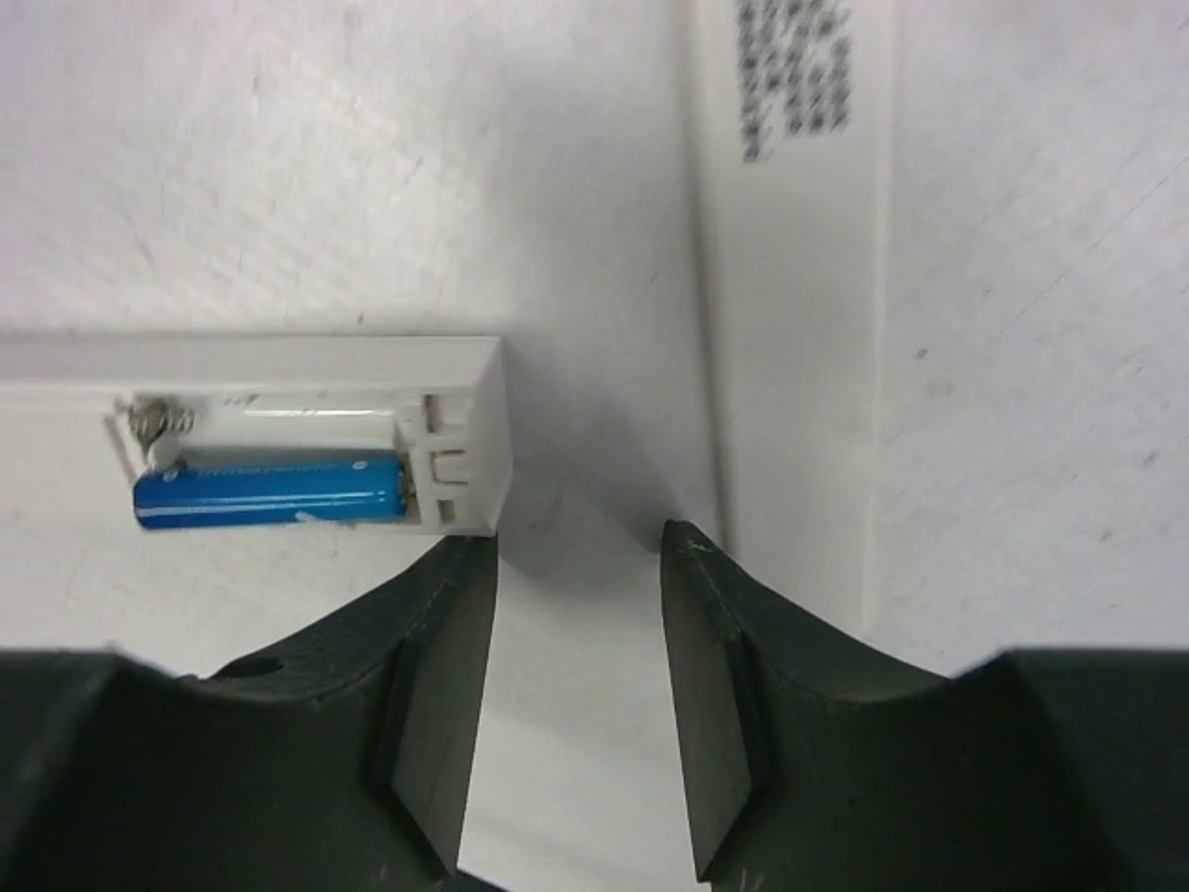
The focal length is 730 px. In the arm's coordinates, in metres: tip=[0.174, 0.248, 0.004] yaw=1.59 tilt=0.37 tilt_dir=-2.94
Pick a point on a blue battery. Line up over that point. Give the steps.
Blue battery: pixel (320, 491)
Going straight down, the gripper lands at: (577, 530)
Gap right in the image ≈ -0.041 m
Gap up in the image ≈ 0.023 m
Image right, in the arm's axes = (cos(yaw), sin(yaw)) = (cos(1.59), sin(1.59)) = (-0.019, 1.000)
Image up, in the arm's axes = (-sin(yaw), cos(yaw)) = (-1.000, -0.019)
Move = gap right × image right + gap up × image up = -0.041 × (-0.019, 1.000) + 0.023 × (-1.000, -0.019) = (-0.022, -0.041) m
New position = tip + move = (0.174, 0.248) + (-0.022, -0.041) = (0.152, 0.207) m
Length of the move = √((-0.022)² + (-0.041)²) = 0.047 m
Lined up before moving (within 0.02 m)? 0.047 ≥ 0.02, so no
